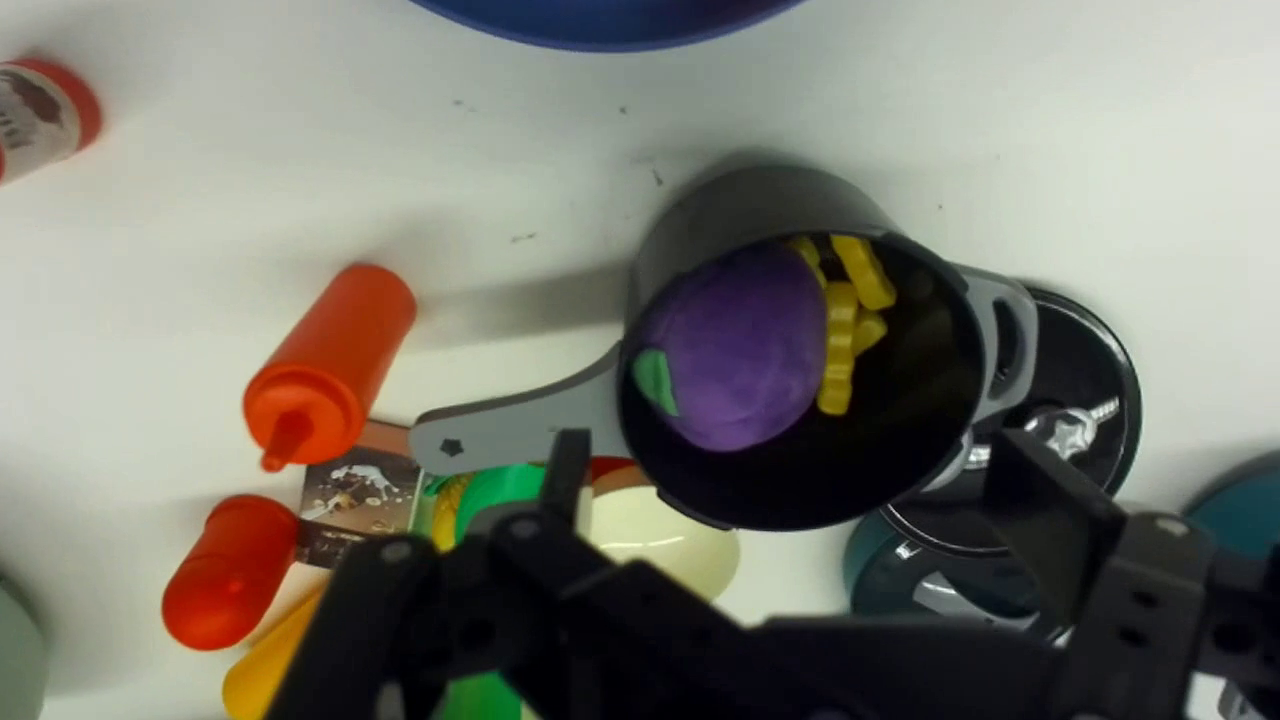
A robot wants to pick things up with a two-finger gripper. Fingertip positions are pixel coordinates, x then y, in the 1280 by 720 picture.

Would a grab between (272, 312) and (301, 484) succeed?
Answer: Yes

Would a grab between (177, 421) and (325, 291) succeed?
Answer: No

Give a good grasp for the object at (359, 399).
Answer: [[197, 351], [398, 470]]

